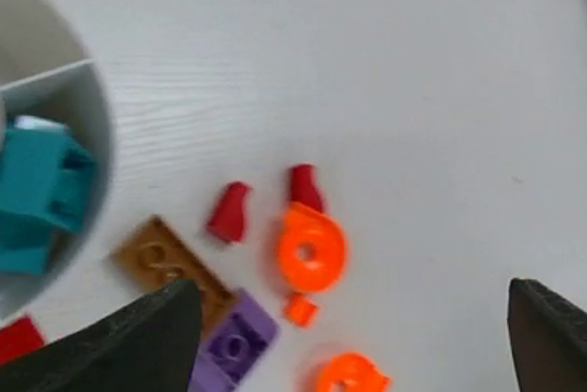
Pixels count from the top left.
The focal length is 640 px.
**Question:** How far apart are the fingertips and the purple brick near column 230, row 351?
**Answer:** 222mm

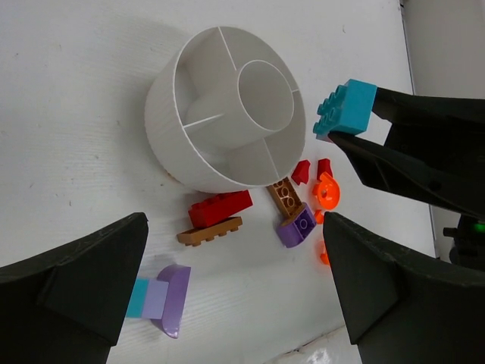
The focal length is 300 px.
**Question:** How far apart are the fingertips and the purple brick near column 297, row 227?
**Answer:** 249mm

